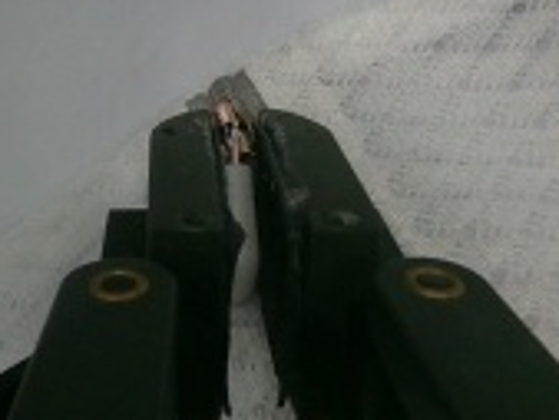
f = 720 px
1. Distance of pixel (206, 28) from the lens?
about 0.124 m
2. What's the camera's distance to pixel (352, 71)?
about 0.119 m
3. Estimate the camera's range to pixel (11, 1).
about 0.130 m
4. Distance of pixel (253, 47) from the lens?
about 0.122 m
5. How far does pixel (120, 94) lie from the point of view of this shot?
about 0.122 m
